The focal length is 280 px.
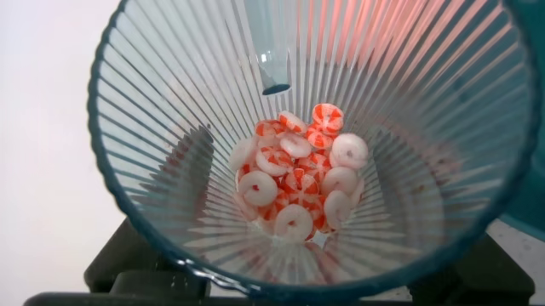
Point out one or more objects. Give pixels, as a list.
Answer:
- solid (298,192)

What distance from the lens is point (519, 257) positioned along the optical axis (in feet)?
0.685

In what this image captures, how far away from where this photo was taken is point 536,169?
0.204 meters

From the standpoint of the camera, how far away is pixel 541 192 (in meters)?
0.201
